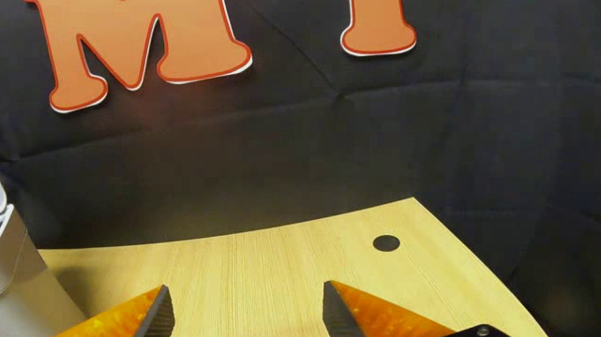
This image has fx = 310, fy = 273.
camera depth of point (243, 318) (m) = 0.42
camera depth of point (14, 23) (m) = 0.29
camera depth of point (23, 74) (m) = 0.35
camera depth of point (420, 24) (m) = 0.50
